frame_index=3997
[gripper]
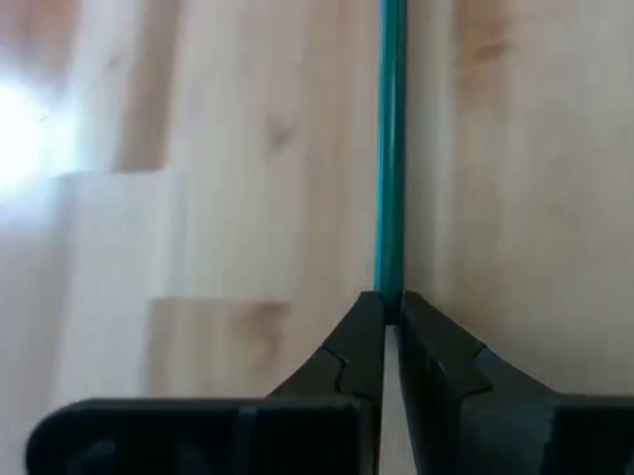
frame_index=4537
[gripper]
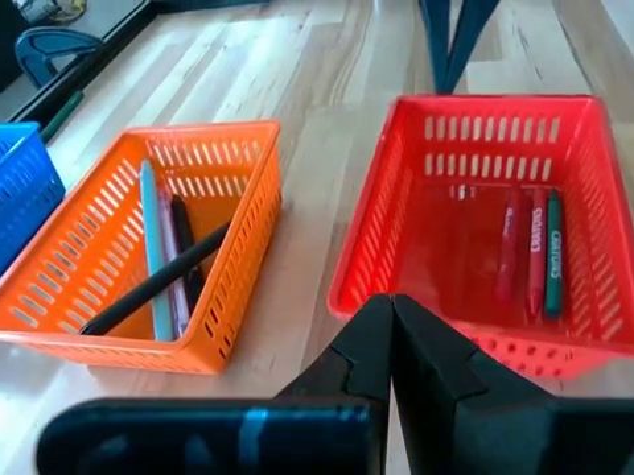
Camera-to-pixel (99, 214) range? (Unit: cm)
around 26.7 cm
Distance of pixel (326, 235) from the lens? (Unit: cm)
around 26.8 cm
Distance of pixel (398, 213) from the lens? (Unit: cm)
around 24.5 cm
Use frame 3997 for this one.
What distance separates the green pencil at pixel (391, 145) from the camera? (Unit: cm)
around 10.2 cm
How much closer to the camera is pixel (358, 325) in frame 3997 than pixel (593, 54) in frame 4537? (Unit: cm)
25.2 cm
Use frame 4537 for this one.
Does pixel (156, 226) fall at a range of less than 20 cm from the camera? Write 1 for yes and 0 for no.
0
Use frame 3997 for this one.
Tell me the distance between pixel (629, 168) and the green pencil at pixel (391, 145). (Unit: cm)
around 5.4 cm
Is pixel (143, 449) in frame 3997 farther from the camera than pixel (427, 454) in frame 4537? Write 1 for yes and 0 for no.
0
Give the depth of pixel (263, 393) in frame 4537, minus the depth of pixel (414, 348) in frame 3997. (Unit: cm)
13.0 cm
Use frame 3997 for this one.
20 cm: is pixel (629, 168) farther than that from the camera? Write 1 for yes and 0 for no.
0
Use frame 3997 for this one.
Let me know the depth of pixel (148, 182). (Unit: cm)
around 12.6 cm
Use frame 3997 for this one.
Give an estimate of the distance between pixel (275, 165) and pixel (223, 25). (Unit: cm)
around 4.6 cm
